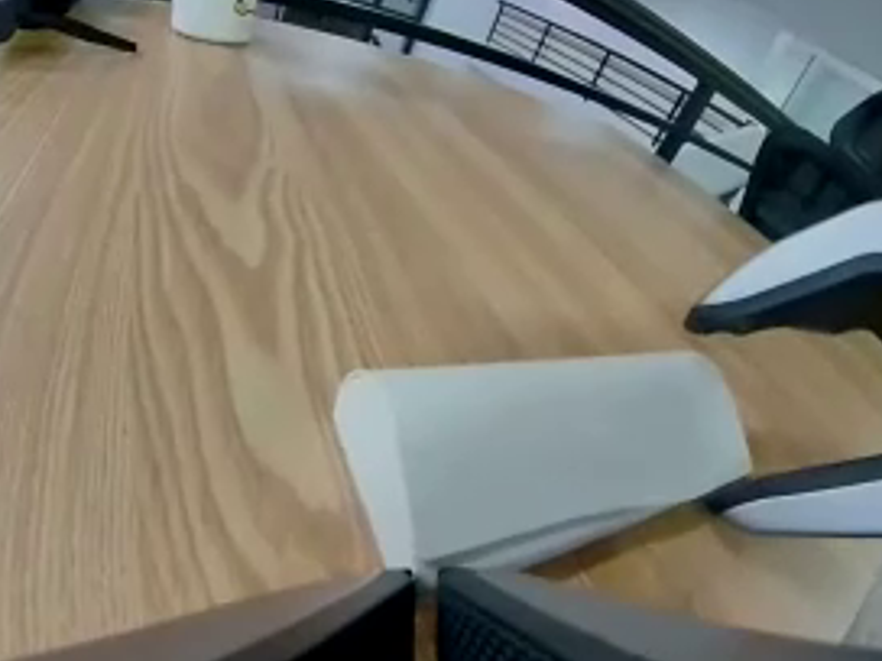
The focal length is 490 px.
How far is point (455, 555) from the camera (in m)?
0.120
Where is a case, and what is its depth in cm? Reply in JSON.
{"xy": [539, 452], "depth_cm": 14.0}
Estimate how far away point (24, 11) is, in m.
0.275
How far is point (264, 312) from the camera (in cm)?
17.6
